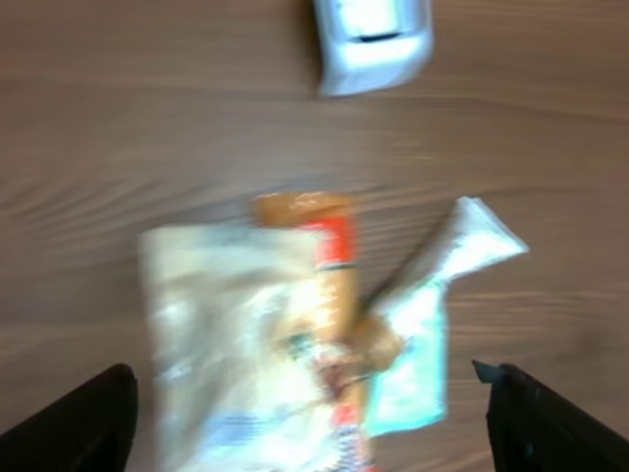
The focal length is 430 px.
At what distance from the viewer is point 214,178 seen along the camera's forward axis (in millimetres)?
397

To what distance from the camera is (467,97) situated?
0.481m

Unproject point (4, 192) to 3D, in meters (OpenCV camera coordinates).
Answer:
(-0.260, -0.037, 0.349)

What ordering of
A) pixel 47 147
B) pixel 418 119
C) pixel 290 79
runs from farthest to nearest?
1. pixel 418 119
2. pixel 290 79
3. pixel 47 147

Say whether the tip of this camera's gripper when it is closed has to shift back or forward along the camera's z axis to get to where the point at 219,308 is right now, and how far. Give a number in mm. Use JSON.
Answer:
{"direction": "forward", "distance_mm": 259}

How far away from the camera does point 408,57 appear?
396 millimetres

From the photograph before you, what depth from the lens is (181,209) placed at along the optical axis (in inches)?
15.20

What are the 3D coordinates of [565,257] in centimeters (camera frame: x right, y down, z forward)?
(29.3, 2.5, 49.9)

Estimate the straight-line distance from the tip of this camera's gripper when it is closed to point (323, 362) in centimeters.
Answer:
28.7

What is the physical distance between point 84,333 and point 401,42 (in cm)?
37.9

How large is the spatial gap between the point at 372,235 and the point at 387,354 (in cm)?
11.8

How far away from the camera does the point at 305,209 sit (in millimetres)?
392

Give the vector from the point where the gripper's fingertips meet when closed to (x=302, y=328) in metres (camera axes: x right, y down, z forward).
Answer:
(-0.008, 0.045, 0.269)

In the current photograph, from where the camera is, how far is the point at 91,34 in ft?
1.240

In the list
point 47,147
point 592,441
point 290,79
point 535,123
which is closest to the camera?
point 592,441

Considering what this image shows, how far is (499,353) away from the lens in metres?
0.464

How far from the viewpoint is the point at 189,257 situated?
1.228 feet

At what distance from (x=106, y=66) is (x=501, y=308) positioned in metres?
0.466

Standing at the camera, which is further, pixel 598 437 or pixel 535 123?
pixel 535 123

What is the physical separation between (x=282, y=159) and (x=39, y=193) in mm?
215

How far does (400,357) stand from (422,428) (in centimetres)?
9.0

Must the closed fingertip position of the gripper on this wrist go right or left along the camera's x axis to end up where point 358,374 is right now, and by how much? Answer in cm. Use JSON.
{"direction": "right", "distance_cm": 4.2}

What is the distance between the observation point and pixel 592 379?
495 millimetres

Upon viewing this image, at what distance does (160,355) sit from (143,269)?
0.255 ft

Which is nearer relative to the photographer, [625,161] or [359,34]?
[359,34]

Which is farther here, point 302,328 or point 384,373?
point 384,373

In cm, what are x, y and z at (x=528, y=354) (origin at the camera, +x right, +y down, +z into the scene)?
(23.8, 13.2, 47.4)
